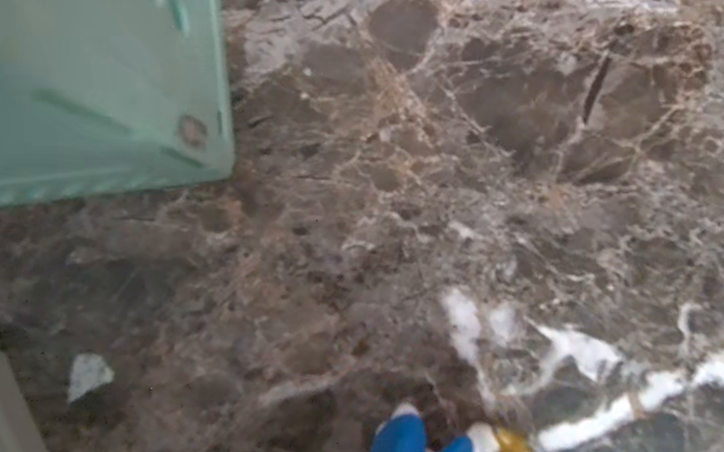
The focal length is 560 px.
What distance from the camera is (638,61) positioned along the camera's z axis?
13.1 centimetres

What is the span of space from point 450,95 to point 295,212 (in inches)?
1.76

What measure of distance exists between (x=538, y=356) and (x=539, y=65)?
6.6 cm

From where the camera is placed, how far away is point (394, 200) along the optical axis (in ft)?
0.430

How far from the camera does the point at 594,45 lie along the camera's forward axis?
0.131 metres

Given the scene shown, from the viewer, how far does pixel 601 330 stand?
131 millimetres

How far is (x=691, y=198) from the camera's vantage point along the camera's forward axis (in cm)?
13.0

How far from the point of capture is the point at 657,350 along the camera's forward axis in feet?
0.429

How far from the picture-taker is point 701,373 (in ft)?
0.428

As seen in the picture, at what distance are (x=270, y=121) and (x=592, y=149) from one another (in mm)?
77

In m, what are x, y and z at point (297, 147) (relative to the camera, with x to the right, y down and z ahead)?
(-0.014, -0.017, 0.131)

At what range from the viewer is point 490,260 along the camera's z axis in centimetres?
13.1

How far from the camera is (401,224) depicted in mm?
131

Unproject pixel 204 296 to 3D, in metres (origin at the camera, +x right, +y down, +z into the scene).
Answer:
(-0.035, 0.014, 0.131)

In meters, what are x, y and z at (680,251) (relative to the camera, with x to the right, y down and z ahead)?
(0.078, 0.006, 0.131)

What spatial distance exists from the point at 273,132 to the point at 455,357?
6.5 cm

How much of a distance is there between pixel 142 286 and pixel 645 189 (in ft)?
0.393
